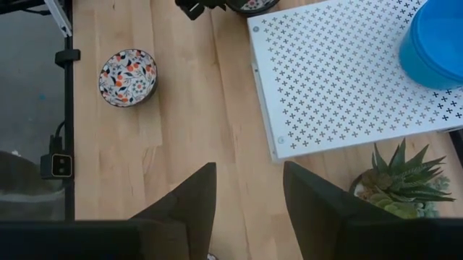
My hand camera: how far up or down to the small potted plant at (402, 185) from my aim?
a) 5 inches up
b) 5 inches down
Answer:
b)
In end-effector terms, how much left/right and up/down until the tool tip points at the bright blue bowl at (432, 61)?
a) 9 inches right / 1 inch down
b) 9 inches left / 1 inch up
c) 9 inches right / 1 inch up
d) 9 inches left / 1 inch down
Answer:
c)
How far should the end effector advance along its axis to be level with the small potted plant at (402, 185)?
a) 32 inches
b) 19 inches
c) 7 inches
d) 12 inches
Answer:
c)
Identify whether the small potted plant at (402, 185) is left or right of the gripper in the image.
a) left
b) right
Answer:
b)
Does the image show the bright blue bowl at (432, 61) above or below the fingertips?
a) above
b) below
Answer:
a)
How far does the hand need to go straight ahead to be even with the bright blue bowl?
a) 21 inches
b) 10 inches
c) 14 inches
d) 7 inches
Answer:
d)
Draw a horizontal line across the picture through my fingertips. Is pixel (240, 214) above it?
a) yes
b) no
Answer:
b)
